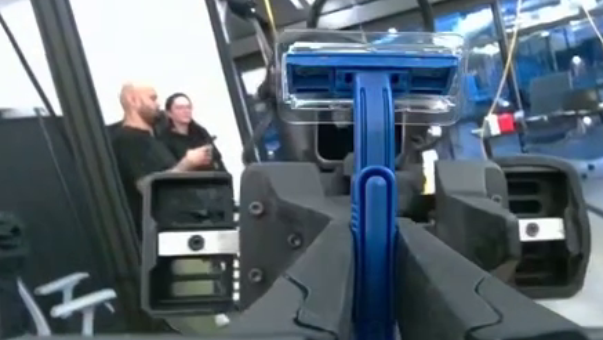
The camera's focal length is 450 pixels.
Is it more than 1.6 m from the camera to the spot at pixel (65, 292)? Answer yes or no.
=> yes
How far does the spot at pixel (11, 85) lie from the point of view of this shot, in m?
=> Approximately 3.38 m.
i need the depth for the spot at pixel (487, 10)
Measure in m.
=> The depth is 4.06 m.
